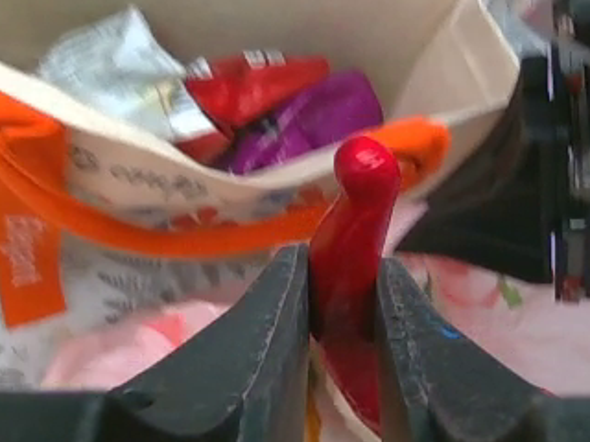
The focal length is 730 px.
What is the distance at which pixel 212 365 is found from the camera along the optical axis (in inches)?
3.52

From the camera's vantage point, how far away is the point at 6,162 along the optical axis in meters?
0.307

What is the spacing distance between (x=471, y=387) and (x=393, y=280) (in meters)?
0.045

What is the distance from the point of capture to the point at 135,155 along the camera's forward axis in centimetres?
34.4

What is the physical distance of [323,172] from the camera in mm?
329

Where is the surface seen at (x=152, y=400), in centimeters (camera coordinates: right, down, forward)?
(-1.5, 1.9, 7.7)

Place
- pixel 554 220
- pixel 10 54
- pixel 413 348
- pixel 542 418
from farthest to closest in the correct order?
1. pixel 10 54
2. pixel 554 220
3. pixel 413 348
4. pixel 542 418

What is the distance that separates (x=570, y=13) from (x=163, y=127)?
0.205 metres

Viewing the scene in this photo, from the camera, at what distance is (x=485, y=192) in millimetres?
300

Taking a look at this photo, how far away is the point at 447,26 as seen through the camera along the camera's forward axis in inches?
15.69

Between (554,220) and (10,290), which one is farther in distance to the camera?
(10,290)

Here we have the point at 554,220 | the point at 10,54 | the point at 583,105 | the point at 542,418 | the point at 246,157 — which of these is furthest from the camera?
the point at 10,54

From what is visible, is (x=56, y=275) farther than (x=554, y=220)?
Yes

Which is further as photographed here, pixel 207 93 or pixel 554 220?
pixel 207 93

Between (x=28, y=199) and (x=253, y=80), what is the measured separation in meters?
0.160

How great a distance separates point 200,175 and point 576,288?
177mm

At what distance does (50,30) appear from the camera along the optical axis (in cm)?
50.4

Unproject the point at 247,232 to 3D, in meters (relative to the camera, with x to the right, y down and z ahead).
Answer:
(-0.027, 0.007, 0.436)

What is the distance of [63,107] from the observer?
0.304 m

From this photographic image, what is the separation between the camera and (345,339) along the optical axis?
14.2 cm

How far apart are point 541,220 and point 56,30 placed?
0.365 m

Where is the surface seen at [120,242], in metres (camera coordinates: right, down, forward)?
(-0.095, 0.011, 0.408)

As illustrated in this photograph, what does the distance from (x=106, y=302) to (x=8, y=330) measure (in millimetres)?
63
